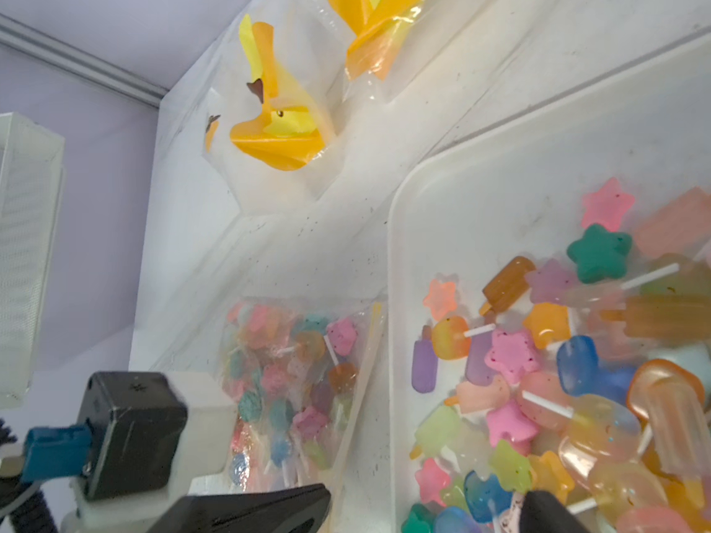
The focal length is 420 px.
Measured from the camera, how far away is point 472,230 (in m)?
0.23

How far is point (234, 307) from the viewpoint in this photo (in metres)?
0.41

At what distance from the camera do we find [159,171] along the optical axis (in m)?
0.68

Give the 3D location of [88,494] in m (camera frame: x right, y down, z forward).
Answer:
(-0.085, 0.068, 0.131)

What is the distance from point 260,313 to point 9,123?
0.39 meters

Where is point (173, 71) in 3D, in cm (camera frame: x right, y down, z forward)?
(-29.5, -29.5, 68.9)

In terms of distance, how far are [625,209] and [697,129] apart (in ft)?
0.12

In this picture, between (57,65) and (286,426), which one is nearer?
(286,426)

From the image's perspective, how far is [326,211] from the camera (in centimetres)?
33.5

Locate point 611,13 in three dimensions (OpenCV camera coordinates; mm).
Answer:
(119, -109, 196)

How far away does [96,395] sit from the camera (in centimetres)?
14.1

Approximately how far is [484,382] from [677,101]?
0.14 m

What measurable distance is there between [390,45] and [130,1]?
0.48m

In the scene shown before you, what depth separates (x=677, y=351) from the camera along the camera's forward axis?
5.78 inches

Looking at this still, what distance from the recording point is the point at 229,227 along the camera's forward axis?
17.97 inches

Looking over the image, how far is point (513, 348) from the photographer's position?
18.8 centimetres

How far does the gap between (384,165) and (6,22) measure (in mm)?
641

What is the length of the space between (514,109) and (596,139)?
1.96 inches

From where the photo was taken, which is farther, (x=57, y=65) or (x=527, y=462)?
(x=57, y=65)

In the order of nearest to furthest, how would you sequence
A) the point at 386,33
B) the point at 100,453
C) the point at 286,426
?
the point at 100,453, the point at 386,33, the point at 286,426

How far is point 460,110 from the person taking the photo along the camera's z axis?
0.25 metres

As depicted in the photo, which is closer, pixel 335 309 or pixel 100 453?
pixel 100 453

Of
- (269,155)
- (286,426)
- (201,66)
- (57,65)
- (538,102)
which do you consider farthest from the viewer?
(57,65)
